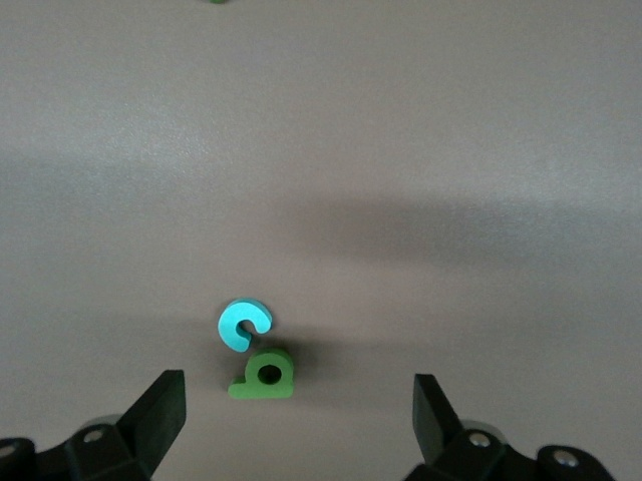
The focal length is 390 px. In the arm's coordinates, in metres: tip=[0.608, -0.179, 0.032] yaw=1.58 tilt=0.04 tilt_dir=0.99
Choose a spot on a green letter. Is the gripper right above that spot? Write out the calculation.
Green letter: pixel (265, 375)
Going straight down, the gripper lands at: (301, 357)
Error right in the picture ≈ -0.019 m
Error up in the picture ≈ -0.009 m
Picture right, in the arm's axes = (cos(yaw), sin(yaw)) = (cos(1.58), sin(1.58)) = (-0.009, 1.000)
Picture up, in the arm's axes = (-sin(yaw), cos(yaw)) = (-1.000, -0.009)
Move = error right * picture right + error up * picture up = -0.019 * (-0.009, 1.000) + (-0.009) * (-1.000, -0.009) = (0.009, -0.019) m
New position = tip + move = (0.608, -0.179) + (0.009, -0.019) = (0.617, -0.198) m
Distance to move = sqrt(0.009^2 + (-0.019)^2) = 0.021 m
Lined up (within 0.02 m)? 0.021 >= 0.02, so no
